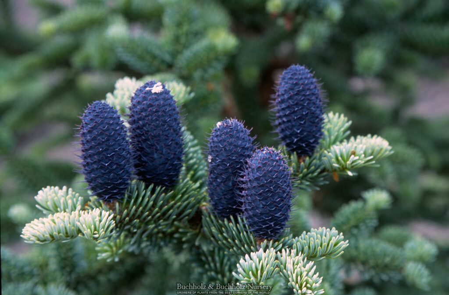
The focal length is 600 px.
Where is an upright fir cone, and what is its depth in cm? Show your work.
Position in the image: (155, 135)
Edges: (150, 81), (162, 185)
Span in pixels = √((162 − 150)² + (185 − 81)²) = 105 px
True span ≈ 7.5 cm
Depth = focal length × true span / span in pixels = 600 × 7.5 / 105 = 42.9 cm
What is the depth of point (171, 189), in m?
0.46
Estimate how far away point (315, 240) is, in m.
0.41
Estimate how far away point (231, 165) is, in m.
0.42
